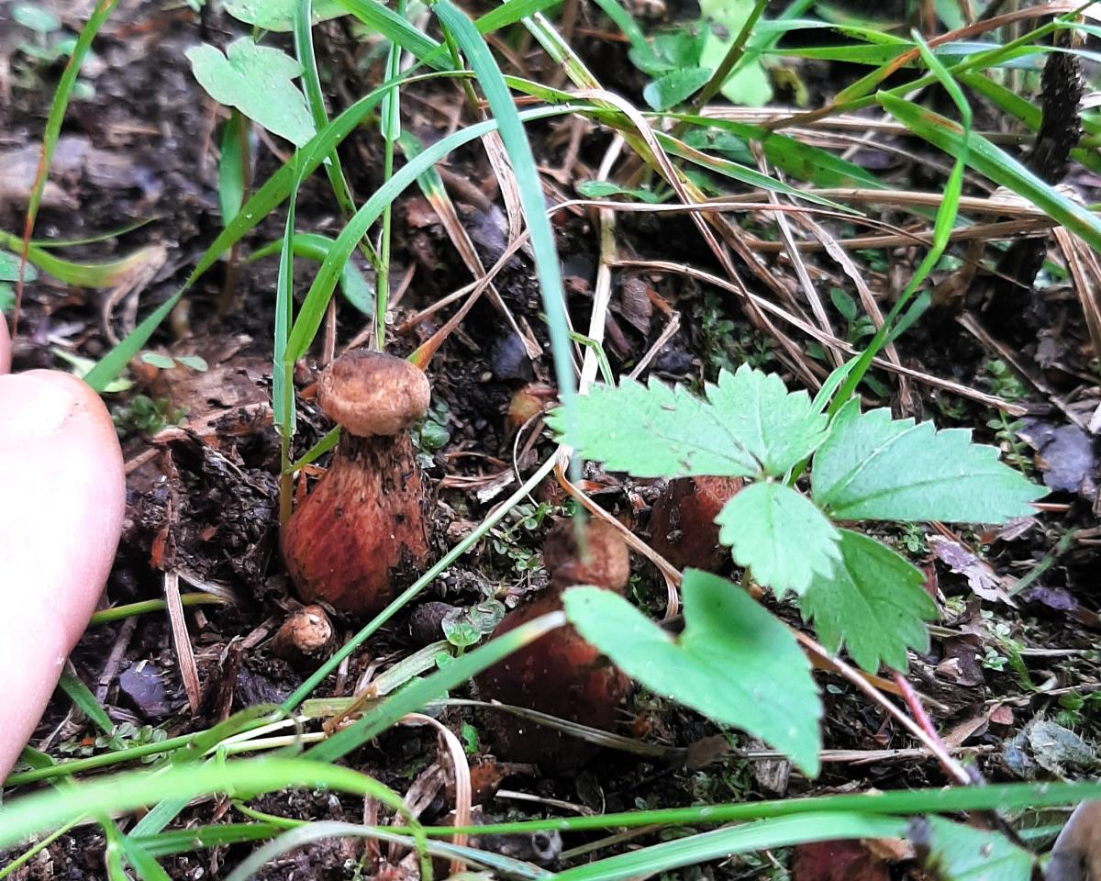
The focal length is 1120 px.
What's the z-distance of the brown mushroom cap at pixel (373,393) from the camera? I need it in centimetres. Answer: 14cm
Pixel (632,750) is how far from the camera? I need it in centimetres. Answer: 14cm
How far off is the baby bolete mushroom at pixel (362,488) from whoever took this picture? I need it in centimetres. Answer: 15cm
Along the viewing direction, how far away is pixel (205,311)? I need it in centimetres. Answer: 20cm
